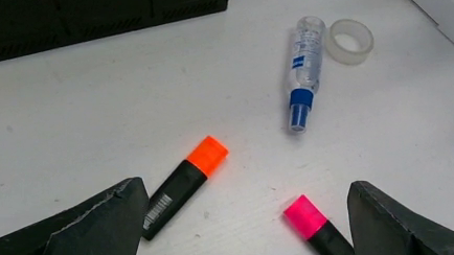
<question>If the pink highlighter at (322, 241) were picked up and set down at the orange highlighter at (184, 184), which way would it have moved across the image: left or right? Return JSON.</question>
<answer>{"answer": "left"}</answer>
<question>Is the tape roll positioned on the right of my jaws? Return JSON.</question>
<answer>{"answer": true}</answer>
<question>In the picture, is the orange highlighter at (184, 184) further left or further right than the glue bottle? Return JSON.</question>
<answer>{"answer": "left"}</answer>
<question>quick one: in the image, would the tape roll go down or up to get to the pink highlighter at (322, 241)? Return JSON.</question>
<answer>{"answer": "down"}</answer>
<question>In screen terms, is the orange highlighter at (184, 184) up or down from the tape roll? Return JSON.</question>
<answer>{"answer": "down"}</answer>
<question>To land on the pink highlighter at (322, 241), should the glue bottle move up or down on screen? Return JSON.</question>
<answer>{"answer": "down"}</answer>
